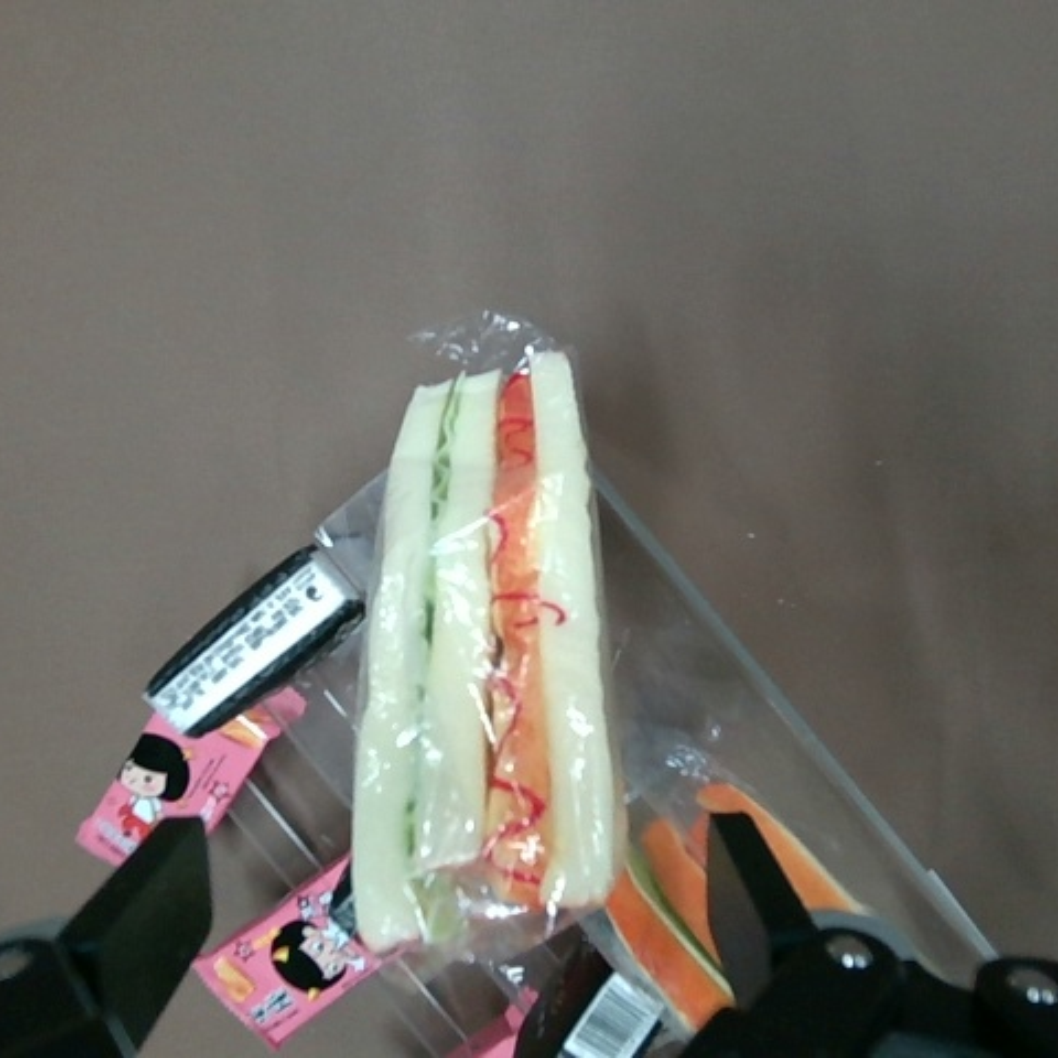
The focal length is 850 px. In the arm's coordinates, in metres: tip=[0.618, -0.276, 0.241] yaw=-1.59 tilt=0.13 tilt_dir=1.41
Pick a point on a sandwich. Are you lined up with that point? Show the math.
Sandwich: pixel (488, 662)
Where the gripper would land: (466, 818)
Error right in the picture ≈ 0.000 m
Error up in the picture ≈ 0.023 m
Picture right, in the arm's axes = (cos(yaw), sin(yaw)) = (cos(-1.59), sin(-1.59)) = (-0.019, -1.000)
Picture up, in the arm's axes = (-sin(yaw), cos(yaw)) = (1.000, -0.019)
Move = error right × picture right + error up × picture up = 0.000 × (-0.019, -1.000) + 0.023 × (1.000, -0.019) = (0.023, 0.000) m
New position = tip + move = (0.618, -0.276) + (0.023, 0.000) = (0.641, -0.276) m
Distance to move = √(0.023² + 0.000²) = 0.023 m
Lined up (within 0.02 m)? 0.023 ≥ 0.02, so no
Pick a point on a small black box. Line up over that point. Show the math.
Small black box: pixel (256, 640)
Where the gripper would land: (466, 818)
Error right in the picture ≈ -0.090 m
Error up in the picture ≈ 0.006 m
Picture right, in the arm's axes = (cos(yaw), sin(yaw)) = (cos(-1.59), sin(-1.59)) = (-0.019, -1.000)
Picture up, in the arm's axes = (-sin(yaw), cos(yaw)) = (1.000, -0.019)
Move = error right × picture right + error up × picture up = -0.090 × (-0.019, -1.000) + 0.006 × (1.000, -0.019) = (0.008, 0.090) m
New position = tip + move = (0.618, -0.276) + (0.008, 0.090) = (0.626, -0.186) m
Distance to move = √(0.008² + 0.090²) = 0.090 m
Lined up before moving (within 0.02 m)? 0.090 ≥ 0.02, so no
